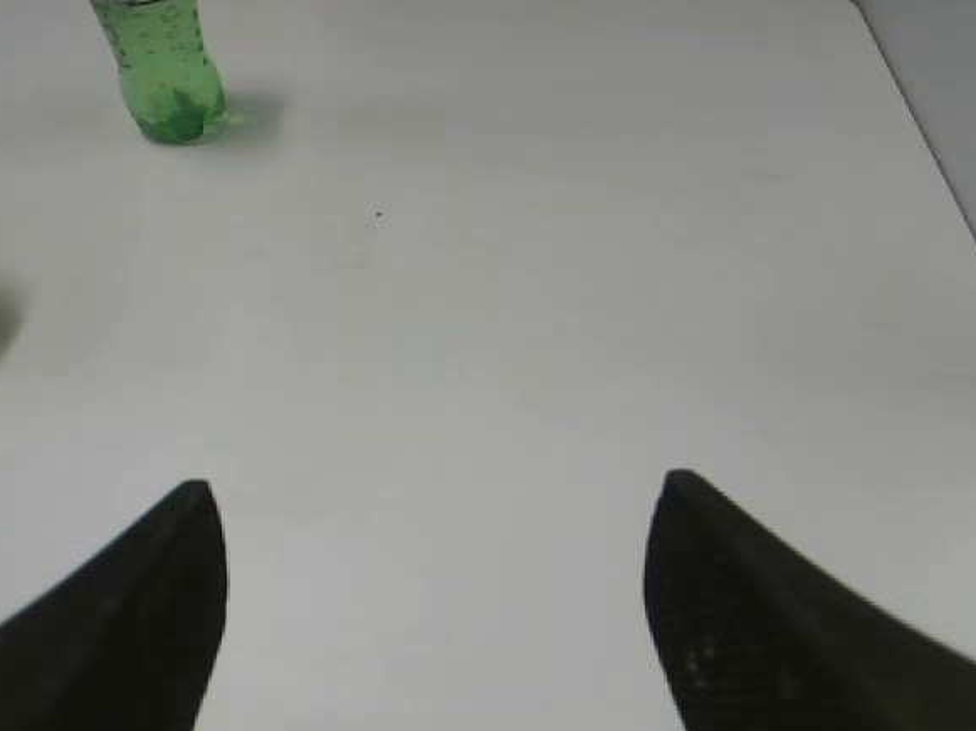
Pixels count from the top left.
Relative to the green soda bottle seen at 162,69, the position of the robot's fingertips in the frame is lower.
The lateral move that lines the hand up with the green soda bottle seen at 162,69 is 6 in left.
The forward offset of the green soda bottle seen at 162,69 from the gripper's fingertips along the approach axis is 16 in.
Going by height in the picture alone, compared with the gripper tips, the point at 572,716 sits lower.
